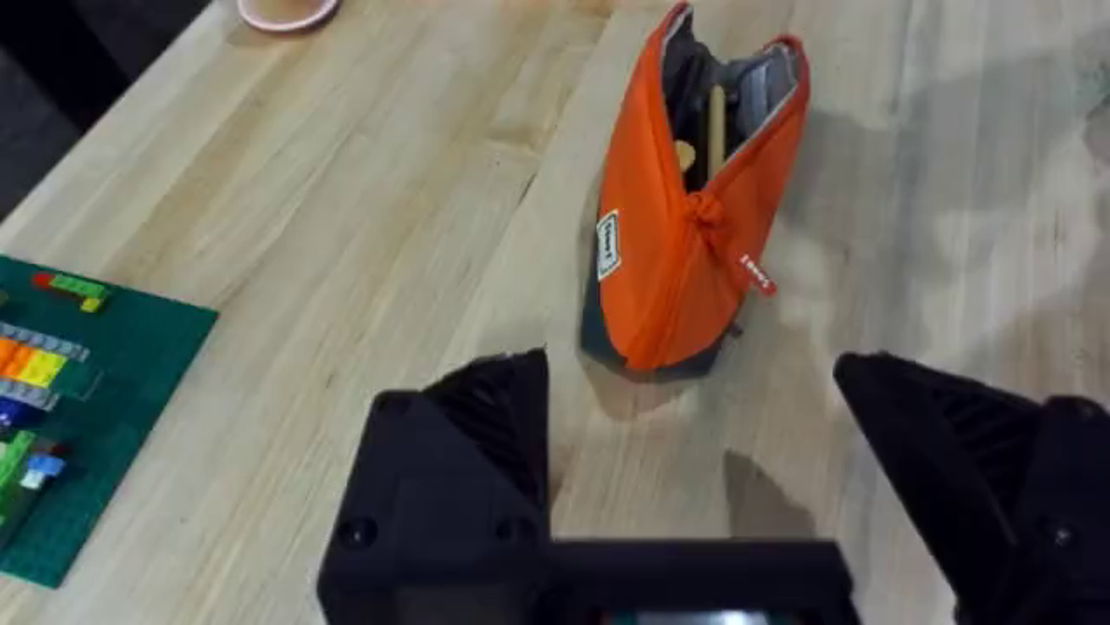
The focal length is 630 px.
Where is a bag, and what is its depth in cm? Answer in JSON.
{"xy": [668, 245], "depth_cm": 29.9}
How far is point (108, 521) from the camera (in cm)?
32.7
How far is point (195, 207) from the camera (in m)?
0.422
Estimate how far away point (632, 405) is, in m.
0.355
